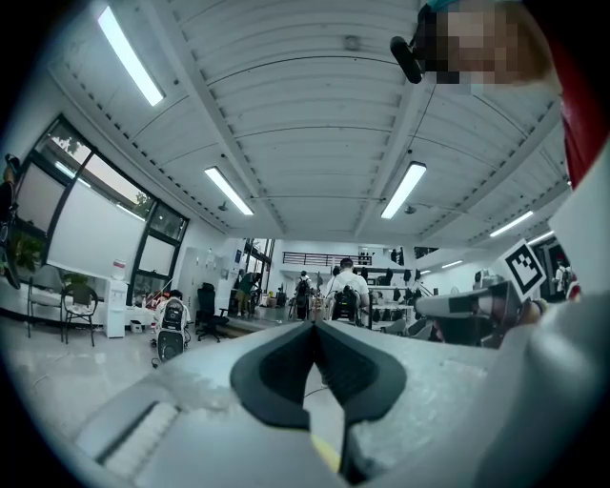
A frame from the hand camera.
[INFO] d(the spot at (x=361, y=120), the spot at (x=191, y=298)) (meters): 3.94
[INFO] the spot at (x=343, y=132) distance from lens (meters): 1.29
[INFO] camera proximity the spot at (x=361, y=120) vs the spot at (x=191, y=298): spot at (x=361, y=120)
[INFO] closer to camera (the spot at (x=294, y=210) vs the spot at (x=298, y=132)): spot at (x=298, y=132)
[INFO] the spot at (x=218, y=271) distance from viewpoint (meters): 3.23
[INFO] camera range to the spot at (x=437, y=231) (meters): 2.62
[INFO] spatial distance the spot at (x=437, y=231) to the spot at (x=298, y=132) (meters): 3.46
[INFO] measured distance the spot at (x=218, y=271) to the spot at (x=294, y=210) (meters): 2.39
